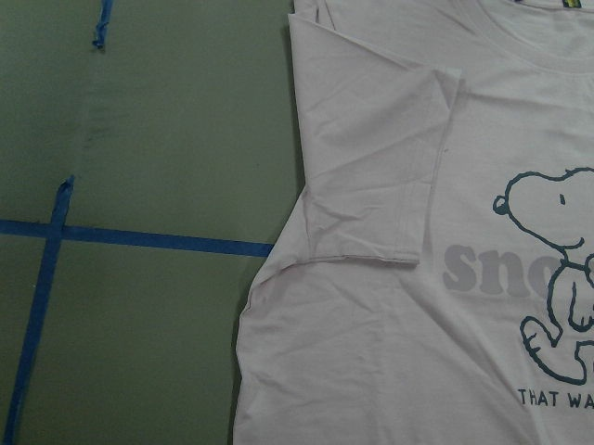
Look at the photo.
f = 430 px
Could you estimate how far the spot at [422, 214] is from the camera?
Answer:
About 0.335 m.
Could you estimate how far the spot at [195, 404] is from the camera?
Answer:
About 0.285 m.
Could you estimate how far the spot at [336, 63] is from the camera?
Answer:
About 0.360 m.
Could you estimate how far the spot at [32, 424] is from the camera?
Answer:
About 0.271 m.
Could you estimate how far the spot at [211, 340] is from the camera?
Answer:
About 0.296 m.
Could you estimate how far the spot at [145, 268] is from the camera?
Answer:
About 0.303 m.
